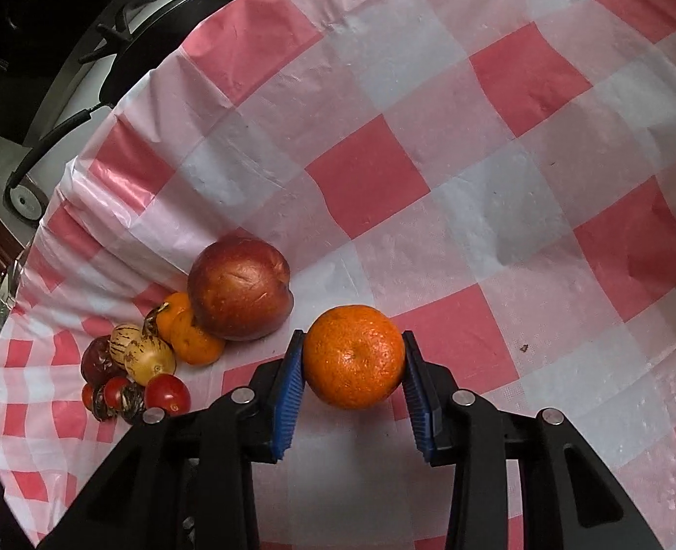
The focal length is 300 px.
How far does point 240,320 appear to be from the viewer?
0.160 metres

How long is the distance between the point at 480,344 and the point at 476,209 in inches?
2.69

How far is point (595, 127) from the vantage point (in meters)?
0.091

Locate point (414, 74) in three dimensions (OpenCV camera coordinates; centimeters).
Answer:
(3.7, -9.9, 12.2)

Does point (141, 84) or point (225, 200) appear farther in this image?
point (225, 200)

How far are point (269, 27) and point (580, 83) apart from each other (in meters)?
0.156

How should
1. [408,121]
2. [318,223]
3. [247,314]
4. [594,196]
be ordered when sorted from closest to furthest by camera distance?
[594,196]
[408,121]
[247,314]
[318,223]

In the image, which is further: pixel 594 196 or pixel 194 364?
pixel 194 364

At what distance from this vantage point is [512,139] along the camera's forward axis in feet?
0.400

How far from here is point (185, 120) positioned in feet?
0.438

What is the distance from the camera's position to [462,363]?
0.400 feet

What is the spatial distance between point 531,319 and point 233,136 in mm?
175

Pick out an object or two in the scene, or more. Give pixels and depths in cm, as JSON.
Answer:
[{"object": "red-and-white checked plastic tablecloth", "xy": [449, 146], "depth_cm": 13.8}, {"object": "small orange mandarin", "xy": [354, 356], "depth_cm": 10.2}]

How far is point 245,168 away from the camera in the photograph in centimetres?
16.0

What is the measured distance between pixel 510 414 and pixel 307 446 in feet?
0.319

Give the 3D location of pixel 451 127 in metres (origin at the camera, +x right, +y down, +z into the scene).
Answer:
(0.057, -0.075, 0.133)

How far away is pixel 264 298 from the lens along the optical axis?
16.2cm

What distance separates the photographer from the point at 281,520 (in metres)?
0.108
